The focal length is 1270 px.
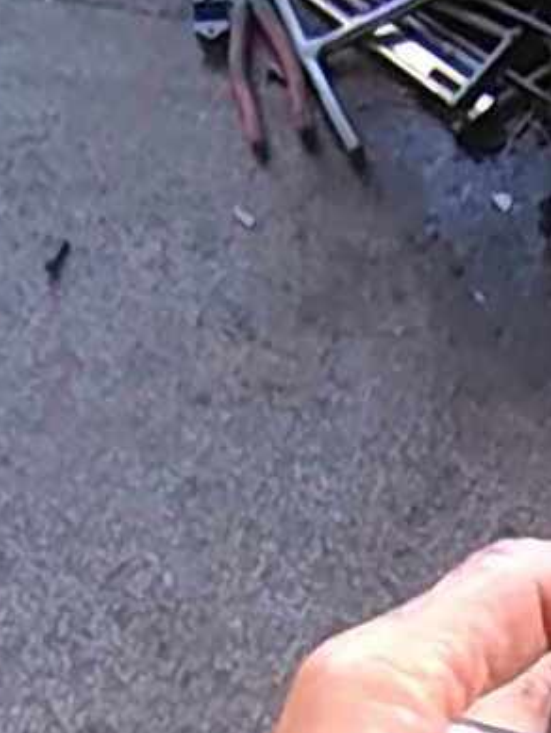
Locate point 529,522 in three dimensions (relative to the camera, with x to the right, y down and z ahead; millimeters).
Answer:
(148, 91, 731)

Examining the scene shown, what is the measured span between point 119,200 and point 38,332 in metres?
0.111

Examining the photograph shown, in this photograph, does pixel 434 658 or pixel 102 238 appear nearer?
pixel 434 658

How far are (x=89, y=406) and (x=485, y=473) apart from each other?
0.249 m

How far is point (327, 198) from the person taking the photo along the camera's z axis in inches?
34.06

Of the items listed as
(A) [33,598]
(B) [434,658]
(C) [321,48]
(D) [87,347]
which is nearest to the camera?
(B) [434,658]

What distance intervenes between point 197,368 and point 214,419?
3.6cm

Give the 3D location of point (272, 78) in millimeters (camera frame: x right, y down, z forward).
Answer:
(-1, -202, 916)

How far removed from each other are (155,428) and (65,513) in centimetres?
7.6

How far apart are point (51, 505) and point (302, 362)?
0.178 metres

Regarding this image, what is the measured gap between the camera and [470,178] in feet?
2.836

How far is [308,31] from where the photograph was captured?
3.032 feet

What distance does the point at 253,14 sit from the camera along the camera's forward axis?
0.939 m

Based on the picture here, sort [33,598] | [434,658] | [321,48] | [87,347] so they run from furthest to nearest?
[321,48]
[87,347]
[33,598]
[434,658]

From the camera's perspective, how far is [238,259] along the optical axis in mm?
847

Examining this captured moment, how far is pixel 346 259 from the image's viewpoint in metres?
0.836

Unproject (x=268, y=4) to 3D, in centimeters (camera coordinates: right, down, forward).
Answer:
(-0.3, -25.9, 94.2)

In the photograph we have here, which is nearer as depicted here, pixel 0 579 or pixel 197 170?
pixel 0 579

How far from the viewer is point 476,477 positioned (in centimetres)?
75.5

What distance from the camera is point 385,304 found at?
2.692ft

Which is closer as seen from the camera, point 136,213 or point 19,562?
point 19,562

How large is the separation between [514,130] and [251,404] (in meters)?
0.267

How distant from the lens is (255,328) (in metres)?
0.822
